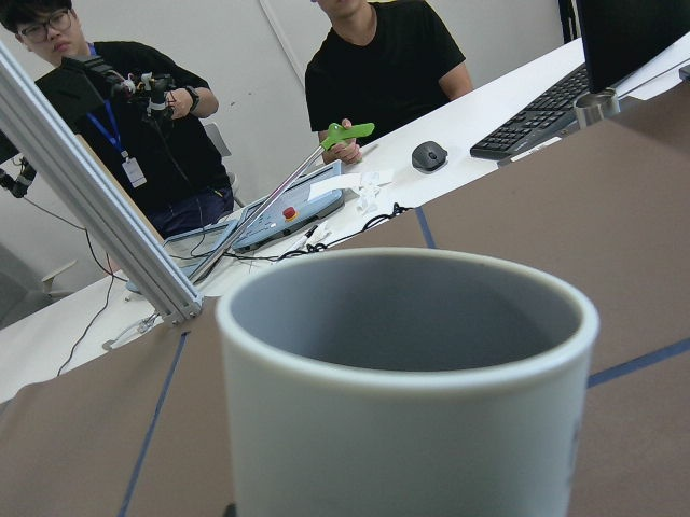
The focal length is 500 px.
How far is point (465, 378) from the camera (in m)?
0.09
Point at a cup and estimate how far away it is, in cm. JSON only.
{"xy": [403, 381], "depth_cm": 9.0}
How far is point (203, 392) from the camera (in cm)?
62.0
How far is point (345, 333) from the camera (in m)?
0.15
